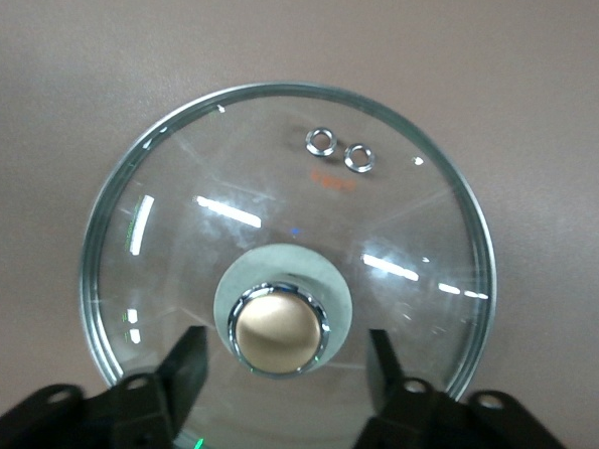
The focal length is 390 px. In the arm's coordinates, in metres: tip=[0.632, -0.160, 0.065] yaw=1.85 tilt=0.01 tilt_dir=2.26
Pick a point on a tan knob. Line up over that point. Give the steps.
Tan knob: at (280, 330)
Spot straight below the gripper: (287, 355)
Error right in the picture ≈ -0.002 m
Error up in the picture ≈ 0.010 m
Picture right, in the arm's axes = (cos(yaw), sin(yaw)) = (cos(1.85), sin(1.85)) = (-0.276, 0.961)
Picture up, in the arm's axes = (-sin(yaw), cos(yaw)) = (-0.961, -0.276)
Move = error right · picture right + error up · picture up = -0.002 · (-0.276, 0.961) + 0.010 · (-0.961, -0.276) = (-0.009, -0.005) m
Goal = tip + move = (0.632, -0.160) + (-0.009, -0.005) = (0.623, -0.165) m
Length of the move = √((-0.009)² + (-0.005)²) = 0.010 m
Lined up to begin with (within 0.02 m)? 0.010 < 0.02, so yes
